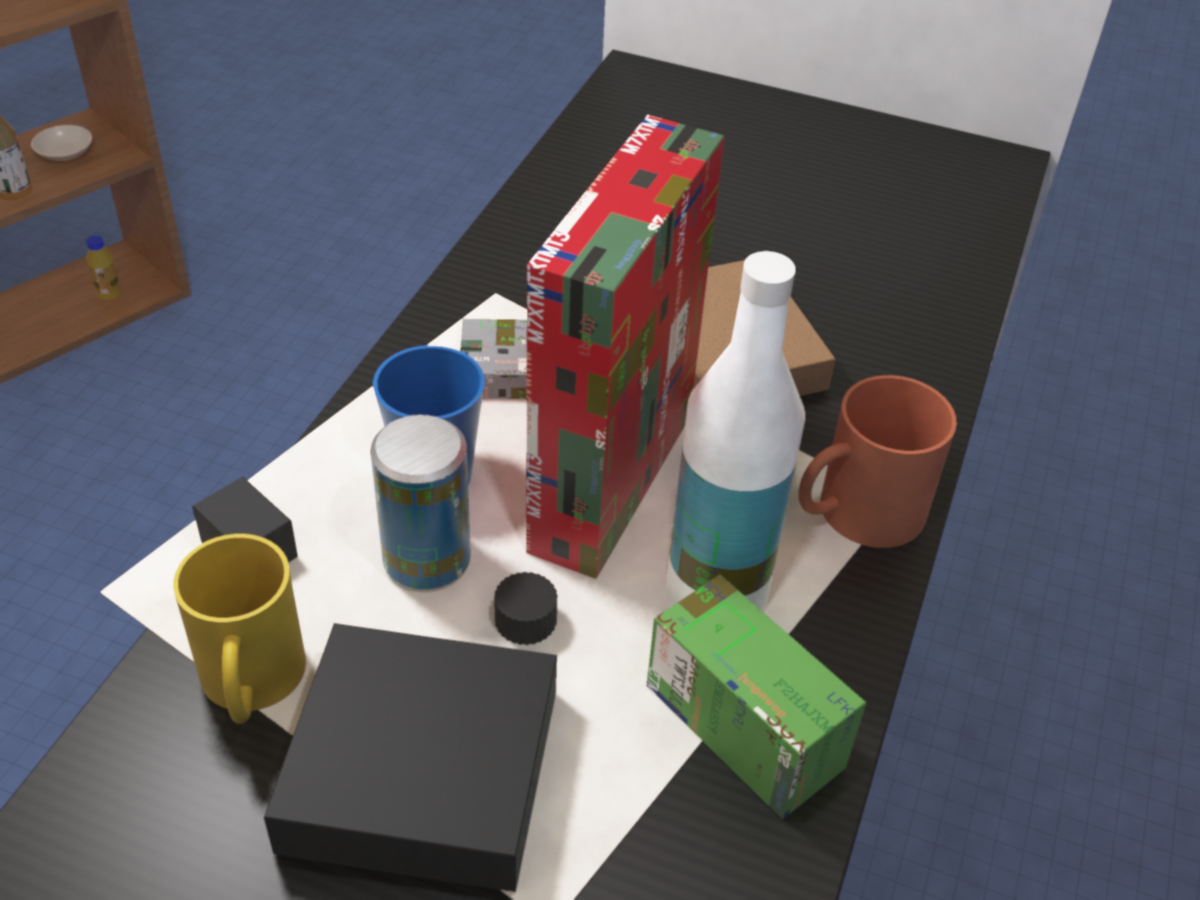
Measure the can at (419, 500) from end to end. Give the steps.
Real span ≈ 13.1 cm
Opposite edges: (416, 415), (424, 589)
Span in the image = √((424 - 416)² + (589 - 415)²) = 174 px
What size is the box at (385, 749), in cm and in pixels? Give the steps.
Real span ≈ 15.7 cm
Opposite edges: (293, 735), (539, 774)
Span in the image = √((539 - 293)² + (774 - 735)²) = 249 px
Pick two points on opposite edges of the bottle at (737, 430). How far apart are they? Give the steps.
Real span ≈ 7.3 cm
Opposite edges: (685, 424), (800, 439)
Span in the image = √((800 - 685)² + (439 - 424)²) = 116 px
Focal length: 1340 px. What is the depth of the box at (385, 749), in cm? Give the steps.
Distance from the camera = focal length × real span / span in the image = 1340 × 15.7 / 249 = 84.5 cm
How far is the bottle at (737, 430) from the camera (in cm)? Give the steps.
Distance from the camera = focal length × real span / span in the image = 1340 × 7.3 / 116 = 84.3 cm
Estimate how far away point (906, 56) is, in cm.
144.0
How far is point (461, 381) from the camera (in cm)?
103.7
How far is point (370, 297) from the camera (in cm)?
262.1
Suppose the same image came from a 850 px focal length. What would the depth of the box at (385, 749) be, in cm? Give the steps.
Distance from the camera = focal length × real span / span in the image = 850 × 15.7 / 249 = 53.6 cm
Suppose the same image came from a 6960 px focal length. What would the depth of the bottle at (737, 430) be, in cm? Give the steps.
Distance from the camera = focal length × real span / span in the image = 6960 × 7.3 / 116 = 438.0 cm
